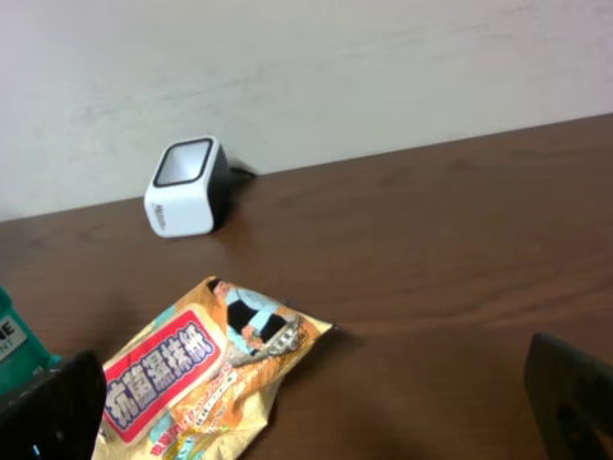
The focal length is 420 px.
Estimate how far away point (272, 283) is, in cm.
39.6
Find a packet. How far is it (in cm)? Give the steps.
Location: (194, 375)
Endpoints: (132, 339), (264, 426)
Size in the image = √((264 - 132)² + (426 - 339)²) = 158 px
Real size ≈ 10.0 cm
Depth = focal length · real size / size in the image = 420 · 10.0 / 158 = 26.6 cm
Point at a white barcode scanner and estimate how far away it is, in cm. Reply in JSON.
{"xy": [188, 189], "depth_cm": 49.6}
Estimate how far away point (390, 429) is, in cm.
24.6
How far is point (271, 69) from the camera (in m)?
0.549
